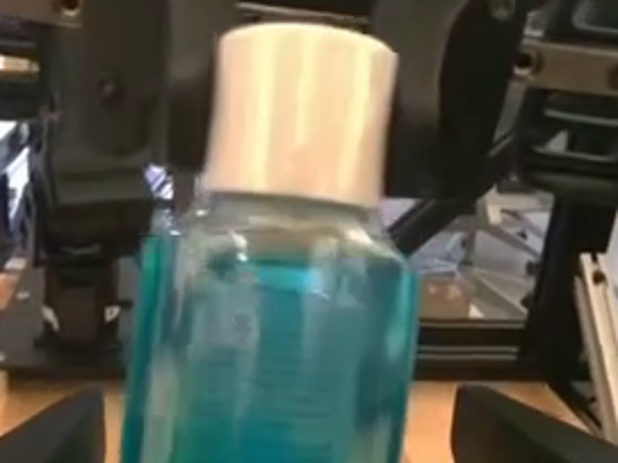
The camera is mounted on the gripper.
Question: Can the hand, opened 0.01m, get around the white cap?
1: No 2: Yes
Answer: 1: No

